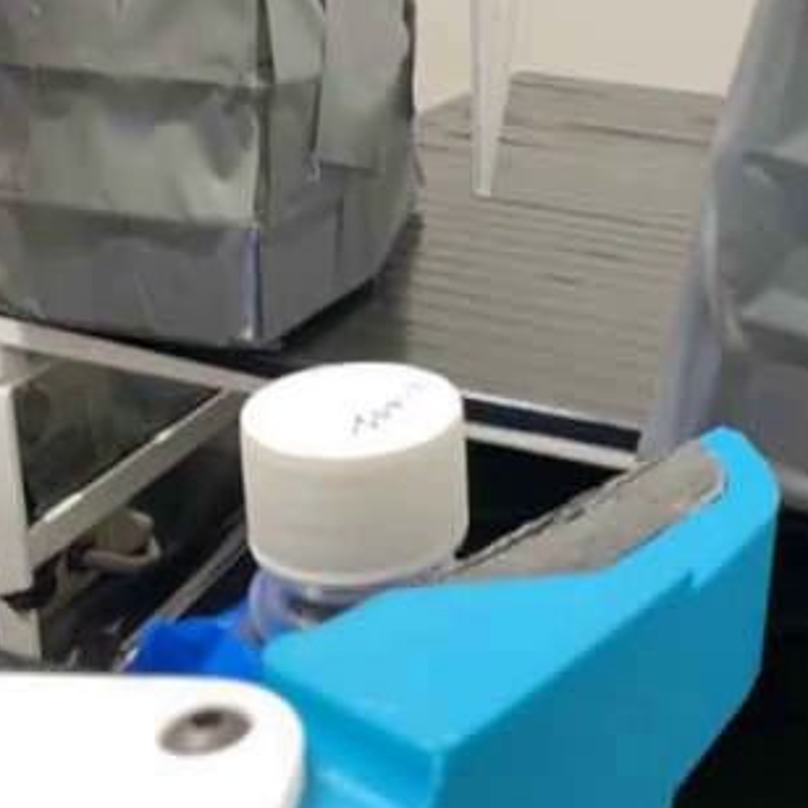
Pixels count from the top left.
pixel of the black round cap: not in the image
